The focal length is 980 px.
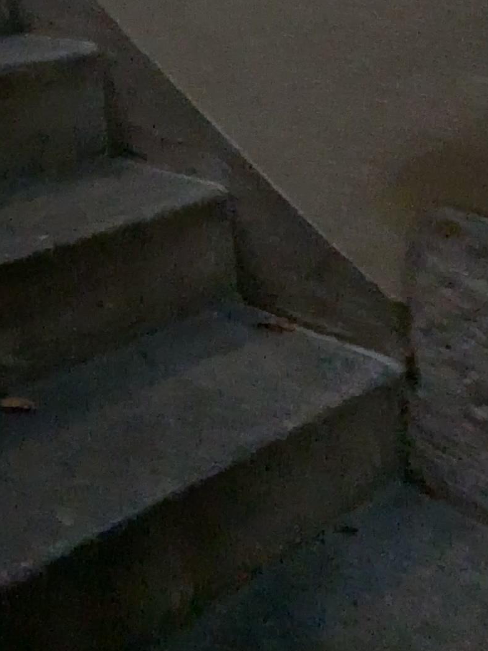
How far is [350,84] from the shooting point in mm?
1216

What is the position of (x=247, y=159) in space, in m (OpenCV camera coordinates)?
(0.01, -0.24, 1.39)

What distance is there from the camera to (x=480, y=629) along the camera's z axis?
3.66 ft

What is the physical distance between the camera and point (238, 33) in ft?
4.36

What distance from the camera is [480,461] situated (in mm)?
1263

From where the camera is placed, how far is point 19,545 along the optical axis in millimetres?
982

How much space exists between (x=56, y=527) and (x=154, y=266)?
49cm

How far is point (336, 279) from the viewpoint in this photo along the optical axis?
1.35 metres

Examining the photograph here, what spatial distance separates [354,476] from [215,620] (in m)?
0.28

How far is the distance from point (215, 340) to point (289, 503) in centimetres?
27

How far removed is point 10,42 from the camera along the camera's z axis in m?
1.60

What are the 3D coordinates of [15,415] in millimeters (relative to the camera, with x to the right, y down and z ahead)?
(-285, 112, 1223)

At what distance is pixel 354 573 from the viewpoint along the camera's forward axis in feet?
3.95

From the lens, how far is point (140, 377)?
130 centimetres

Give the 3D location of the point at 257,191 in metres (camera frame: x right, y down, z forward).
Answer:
(0.02, -0.19, 1.40)

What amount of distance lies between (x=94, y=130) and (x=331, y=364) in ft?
1.97
